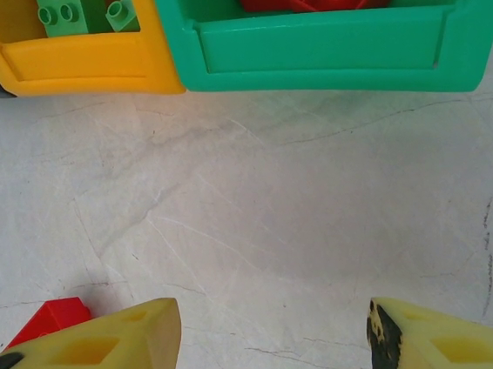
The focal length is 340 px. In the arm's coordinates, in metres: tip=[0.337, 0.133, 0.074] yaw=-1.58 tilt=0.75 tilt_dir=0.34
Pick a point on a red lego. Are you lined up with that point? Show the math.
Red lego: at (57, 314)
Where the gripper would land if lowered straight down: (316, 298)
Offset right in the image ≈ -0.126 m
Offset up in the image ≈ -0.008 m
Image right, in the arm's axes = (cos(yaw), sin(yaw)) = (cos(-1.58), sin(-1.58)) = (-0.009, -1.000)
Image up, in the arm's axes = (-sin(yaw), cos(yaw)) = (1.000, -0.009)
Move = offset right × image right + offset up × image up = -0.126 × (-0.009, -1.000) + (-0.008) × (1.000, -0.009) = (-0.007, 0.126) m
New position = tip + move = (0.337, 0.133) + (-0.007, 0.126) = (0.330, 0.259) m
Distance to move = √((-0.007)² + 0.126²) = 0.126 m
Lined up (within 0.02 m)? 0.126 ≥ 0.02, so no
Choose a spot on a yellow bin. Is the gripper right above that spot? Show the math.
Yellow bin: at (34, 63)
Where the gripper would land if lowered straight down: (316, 298)
Offset right in the image ≈ -0.136 m
Offset up in the image ≈ 0.120 m
Image right, in the arm's axes = (cos(yaw), sin(yaw)) = (cos(-1.58), sin(-1.58)) = (-0.009, -1.000)
Image up, in the arm's axes = (-sin(yaw), cos(yaw)) = (1.000, -0.009)
Move = offset right × image right + offset up × image up = -0.136 × (-0.009, -1.000) + 0.120 × (1.000, -0.009) = (0.121, 0.135) m
New position = tip + move = (0.337, 0.133) + (0.121, 0.135) = (0.458, 0.268) m
Distance to move = √(0.121² + 0.135²) = 0.181 m
Lined up (within 0.02 m)? 0.181 ≥ 0.02, so no
